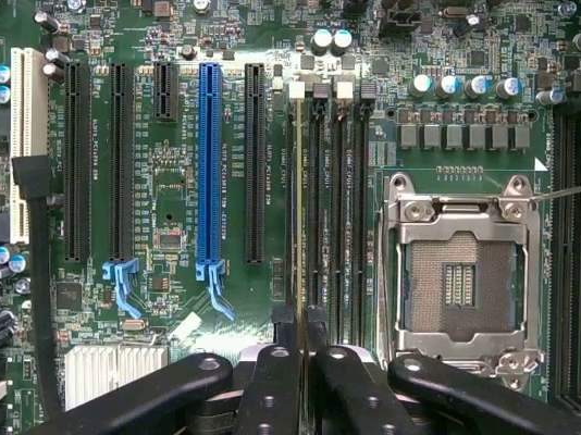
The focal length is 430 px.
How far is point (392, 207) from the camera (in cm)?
19.8
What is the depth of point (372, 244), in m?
0.20
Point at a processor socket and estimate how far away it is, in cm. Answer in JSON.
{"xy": [461, 263], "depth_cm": 19.7}
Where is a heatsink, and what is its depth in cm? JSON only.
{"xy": [98, 369], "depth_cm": 19.2}
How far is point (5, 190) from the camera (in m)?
0.20
